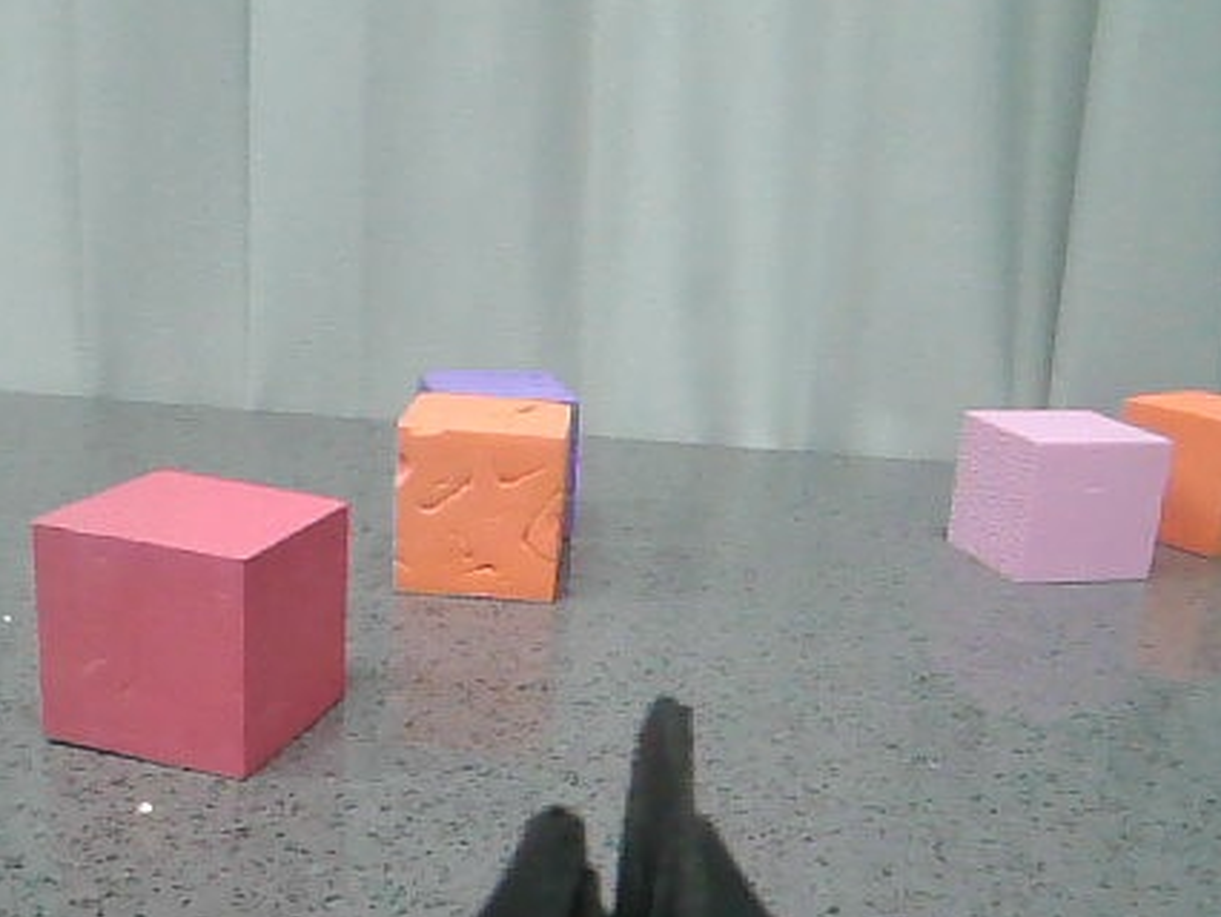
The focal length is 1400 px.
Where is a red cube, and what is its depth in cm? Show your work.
Pixel: (190, 591)
Endpoints: (39, 619), (345, 626)
Span in the image = √((345 - 39)² + (626 - 619)²) = 306 px
Physical span ≈ 8.1 cm
Depth = focal length · physical span / span in the image = 1400 · 8.1 / 306 = 37.1 cm
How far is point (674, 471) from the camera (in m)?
0.726
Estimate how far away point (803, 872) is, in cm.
34.0
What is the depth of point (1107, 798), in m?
0.393
